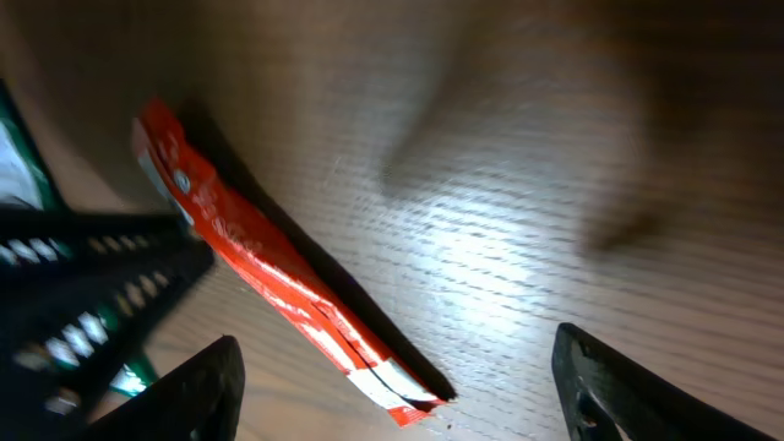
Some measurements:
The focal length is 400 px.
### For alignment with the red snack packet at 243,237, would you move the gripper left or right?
Left.

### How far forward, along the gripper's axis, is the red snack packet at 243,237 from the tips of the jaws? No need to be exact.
0.05 meters.

